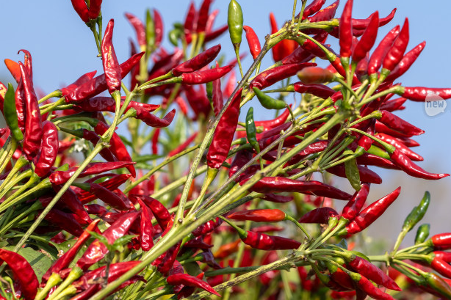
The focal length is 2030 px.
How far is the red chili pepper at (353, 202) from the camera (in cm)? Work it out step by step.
Endpoints: (369, 185), (344, 218)
Physical size: about 3.5 cm
Size in the image = sqrt((369 - 344)^2 + (218 - 185)^2) = 41 px
Depth = focal length * physical size / size in the image = 2030 * 3.5 / 41 = 173.3 cm
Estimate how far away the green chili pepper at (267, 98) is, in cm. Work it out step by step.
Endpoints: (252, 88), (286, 105)
Physical size: about 3.0 cm
Size in the image = sqrt((286 - 252)^2 + (105 - 88)^2) = 38 px
Depth = focal length * physical size / size in the image = 2030 * 3.0 / 38 = 160.3 cm
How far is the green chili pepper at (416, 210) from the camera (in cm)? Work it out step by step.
Endpoints: (430, 194), (403, 230)
Physical size: about 4.1 cm
Size in the image = sqrt((430 - 403)^2 + (230 - 194)^2) = 45 px
Depth = focal length * physical size / size in the image = 2030 * 4.1 / 45 = 185.0 cm
